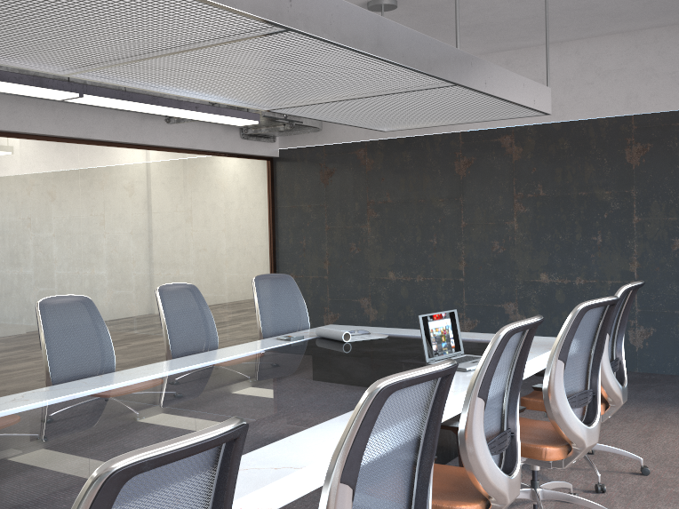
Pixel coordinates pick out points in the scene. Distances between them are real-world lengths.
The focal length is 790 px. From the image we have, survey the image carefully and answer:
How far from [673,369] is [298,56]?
19.0 feet

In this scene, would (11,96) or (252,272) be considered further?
(252,272)

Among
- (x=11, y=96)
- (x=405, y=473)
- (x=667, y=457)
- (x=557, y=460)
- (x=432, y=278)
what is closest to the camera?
(x=405, y=473)

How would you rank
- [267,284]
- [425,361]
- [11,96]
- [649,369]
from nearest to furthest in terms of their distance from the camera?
[425,361] < [267,284] < [11,96] < [649,369]

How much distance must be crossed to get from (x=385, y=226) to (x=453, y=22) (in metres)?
2.84

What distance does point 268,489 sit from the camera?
238 centimetres

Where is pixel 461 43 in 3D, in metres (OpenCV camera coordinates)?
(1.24, -2.15, 8.07)

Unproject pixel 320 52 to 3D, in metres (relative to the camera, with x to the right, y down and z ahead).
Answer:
(-0.09, -0.91, 3.55)

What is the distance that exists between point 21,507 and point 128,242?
6059 millimetres

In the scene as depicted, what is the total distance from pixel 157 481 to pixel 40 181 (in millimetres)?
6244

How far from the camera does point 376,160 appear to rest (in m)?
9.41

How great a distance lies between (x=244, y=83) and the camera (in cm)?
422

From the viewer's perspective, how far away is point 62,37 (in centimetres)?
309

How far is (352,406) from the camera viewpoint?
3427 mm

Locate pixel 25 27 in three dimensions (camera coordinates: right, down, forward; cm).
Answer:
(-119, -86, 292)

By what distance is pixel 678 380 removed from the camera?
755cm

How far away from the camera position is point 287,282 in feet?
20.4

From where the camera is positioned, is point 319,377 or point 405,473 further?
point 319,377

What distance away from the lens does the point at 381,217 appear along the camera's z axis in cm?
941

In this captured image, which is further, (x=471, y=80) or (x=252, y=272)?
(x=252, y=272)

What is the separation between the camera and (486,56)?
341 inches

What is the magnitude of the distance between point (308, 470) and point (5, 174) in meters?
5.32

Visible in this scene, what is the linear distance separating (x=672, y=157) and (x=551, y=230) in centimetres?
134
